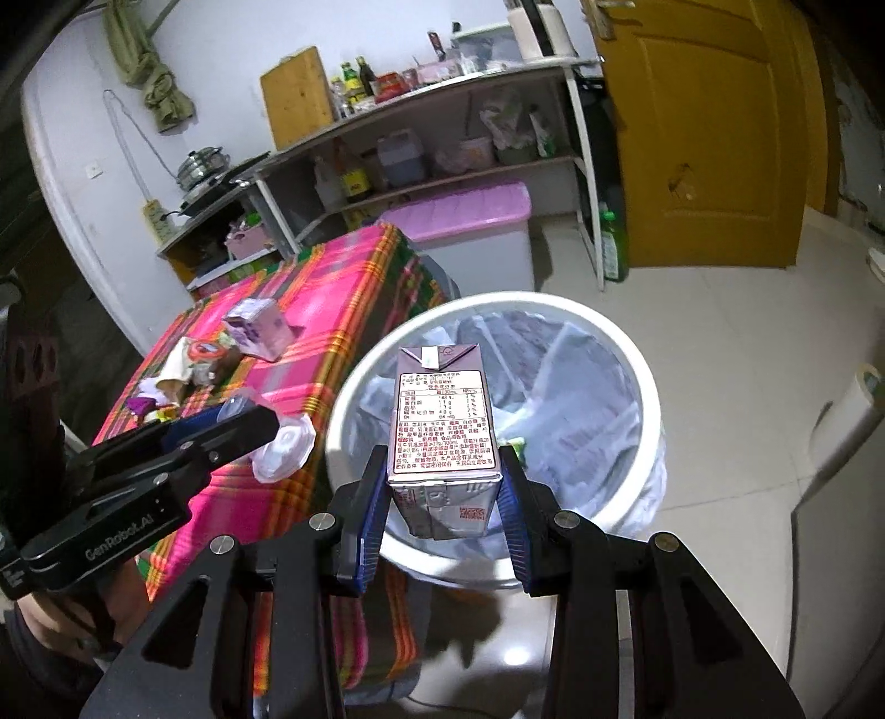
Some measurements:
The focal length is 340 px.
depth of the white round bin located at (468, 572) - 158 mm.
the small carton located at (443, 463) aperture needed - 36 mm.
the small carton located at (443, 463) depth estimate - 109 mm.
